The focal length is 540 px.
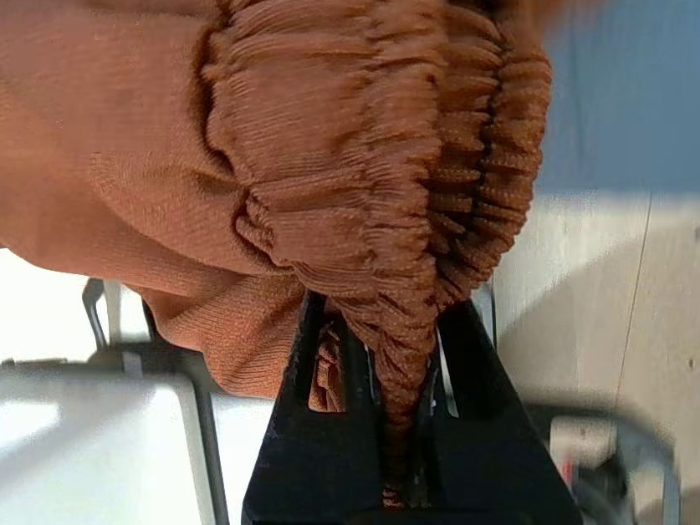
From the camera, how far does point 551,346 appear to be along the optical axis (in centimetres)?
87.9

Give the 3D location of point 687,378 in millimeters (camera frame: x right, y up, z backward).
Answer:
(515, -177, -833)

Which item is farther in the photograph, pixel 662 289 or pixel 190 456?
pixel 662 289

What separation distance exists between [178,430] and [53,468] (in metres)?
0.09

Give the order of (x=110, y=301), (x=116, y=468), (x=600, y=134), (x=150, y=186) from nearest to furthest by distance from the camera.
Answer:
(x=150, y=186) → (x=600, y=134) → (x=116, y=468) → (x=110, y=301)

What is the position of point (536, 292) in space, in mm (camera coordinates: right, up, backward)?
(290, -47, -850)

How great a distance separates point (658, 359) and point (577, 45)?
0.79m

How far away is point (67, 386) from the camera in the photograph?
1.337 ft

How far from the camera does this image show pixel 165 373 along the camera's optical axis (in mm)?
413

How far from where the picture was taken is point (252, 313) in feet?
0.45

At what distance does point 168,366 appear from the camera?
1.378 ft

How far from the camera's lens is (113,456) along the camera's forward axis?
0.35m

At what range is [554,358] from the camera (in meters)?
0.89

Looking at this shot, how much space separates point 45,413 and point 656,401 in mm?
863

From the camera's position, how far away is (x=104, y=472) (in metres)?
0.34

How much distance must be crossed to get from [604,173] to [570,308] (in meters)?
0.67

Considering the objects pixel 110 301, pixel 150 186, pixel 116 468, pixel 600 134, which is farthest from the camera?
pixel 110 301

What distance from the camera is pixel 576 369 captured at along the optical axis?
2.894 ft

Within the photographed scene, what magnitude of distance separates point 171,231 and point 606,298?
82.7 centimetres

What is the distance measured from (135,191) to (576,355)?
880mm

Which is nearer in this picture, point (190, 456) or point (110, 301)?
point (190, 456)

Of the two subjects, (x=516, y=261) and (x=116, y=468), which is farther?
(x=516, y=261)

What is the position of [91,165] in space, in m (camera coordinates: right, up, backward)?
(-0.054, 0.020, -0.110)
